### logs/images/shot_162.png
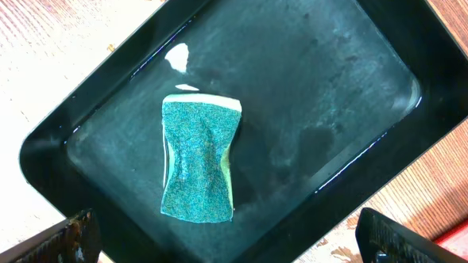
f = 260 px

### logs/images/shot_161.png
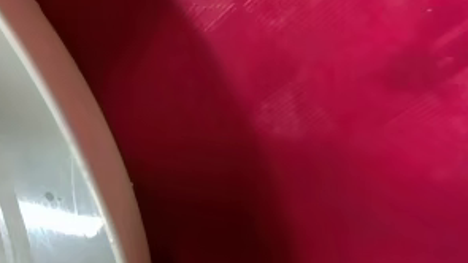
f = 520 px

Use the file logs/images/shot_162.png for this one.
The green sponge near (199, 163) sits 17.0 centimeters from the camera.
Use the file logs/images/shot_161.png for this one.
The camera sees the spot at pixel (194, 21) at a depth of 7.7 centimeters.
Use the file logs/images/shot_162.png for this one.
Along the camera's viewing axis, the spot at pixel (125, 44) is 15.8 centimeters out.
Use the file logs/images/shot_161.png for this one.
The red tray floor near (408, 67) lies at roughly 7.2 centimeters from the camera.
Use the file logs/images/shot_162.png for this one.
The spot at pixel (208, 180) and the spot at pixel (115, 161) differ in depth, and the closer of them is the spot at pixel (208, 180).
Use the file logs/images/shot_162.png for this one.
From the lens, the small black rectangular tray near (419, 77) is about 20.7 centimeters away.
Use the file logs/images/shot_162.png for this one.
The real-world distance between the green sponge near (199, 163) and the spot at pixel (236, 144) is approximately 4.8 centimeters.
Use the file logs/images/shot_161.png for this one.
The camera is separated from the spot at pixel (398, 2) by 6.9 centimeters.
